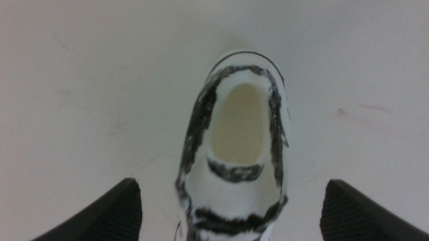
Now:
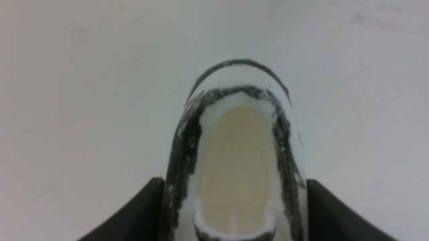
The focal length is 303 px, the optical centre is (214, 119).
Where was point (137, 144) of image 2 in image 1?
hidden
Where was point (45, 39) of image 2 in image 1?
[18, 96]
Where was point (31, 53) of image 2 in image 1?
[3, 108]
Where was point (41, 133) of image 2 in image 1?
[3, 189]
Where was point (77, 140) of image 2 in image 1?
[38, 200]
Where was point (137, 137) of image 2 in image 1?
hidden
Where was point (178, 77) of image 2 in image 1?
[147, 151]
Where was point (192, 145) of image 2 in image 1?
moved
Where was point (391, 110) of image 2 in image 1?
hidden
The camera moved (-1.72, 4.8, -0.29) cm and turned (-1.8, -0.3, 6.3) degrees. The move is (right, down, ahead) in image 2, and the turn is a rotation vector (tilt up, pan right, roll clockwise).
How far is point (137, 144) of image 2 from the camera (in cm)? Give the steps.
Same point in image 1: hidden, so can't triangulate
Depth ≈ 21.2 cm
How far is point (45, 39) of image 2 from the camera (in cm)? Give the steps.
Same point in image 1: (18, 96)
Lens distortion: small
With the camera's turn undone = (18, 96) rotated by (1.8, 0.3, -6.3) degrees = (18, 108)
Parallax in y = 108 - 39 = 69 px
Pixels from centre = 108 - 119 = -11 px
Depth = (focal length · move down - pixels from centre · move ahead) / parallax = (303 · 4.8 - (-11) · (-0.29)) / 69 = (1454.4 - 3.19) / 69 = 1451.21 / 69 = 21.0 cm
